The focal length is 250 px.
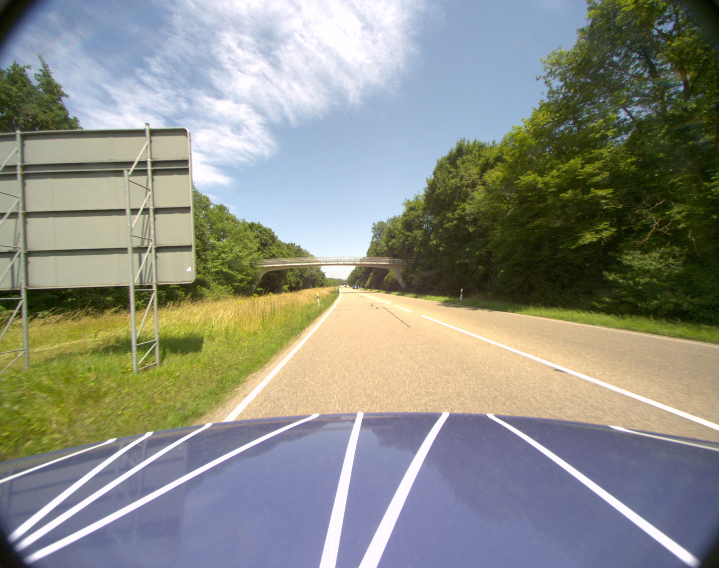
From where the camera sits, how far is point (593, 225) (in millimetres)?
12996

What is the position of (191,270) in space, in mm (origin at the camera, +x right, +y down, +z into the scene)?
(-3422, -332, 5106)

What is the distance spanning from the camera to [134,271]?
16.6 ft

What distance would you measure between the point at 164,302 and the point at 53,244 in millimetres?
18590

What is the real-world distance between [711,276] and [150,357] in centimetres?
1795

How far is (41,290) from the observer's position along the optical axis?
5067 mm

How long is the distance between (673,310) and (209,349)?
577 inches

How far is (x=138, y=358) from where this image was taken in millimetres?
5800

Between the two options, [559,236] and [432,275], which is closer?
[559,236]

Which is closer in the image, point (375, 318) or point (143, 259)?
point (143, 259)

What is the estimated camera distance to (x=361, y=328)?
9.54m

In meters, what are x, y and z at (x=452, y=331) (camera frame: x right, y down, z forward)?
(3.08, 1.50, 8.49)

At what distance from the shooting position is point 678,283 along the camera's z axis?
9.29 m

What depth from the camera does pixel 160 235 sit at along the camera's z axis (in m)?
5.04

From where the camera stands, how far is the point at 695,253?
31.3ft

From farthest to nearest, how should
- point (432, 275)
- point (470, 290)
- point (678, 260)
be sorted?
point (432, 275)
point (470, 290)
point (678, 260)

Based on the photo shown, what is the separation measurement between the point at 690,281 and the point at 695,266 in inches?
117

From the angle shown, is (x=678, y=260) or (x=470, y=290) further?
(x=470, y=290)

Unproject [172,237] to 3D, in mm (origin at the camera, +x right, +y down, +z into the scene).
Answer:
(-3770, -974, 5040)

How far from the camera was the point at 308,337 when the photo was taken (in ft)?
26.5

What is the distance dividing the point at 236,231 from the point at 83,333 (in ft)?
96.5

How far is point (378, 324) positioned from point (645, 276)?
33.9 feet

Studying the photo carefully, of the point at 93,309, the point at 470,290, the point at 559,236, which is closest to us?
the point at 559,236
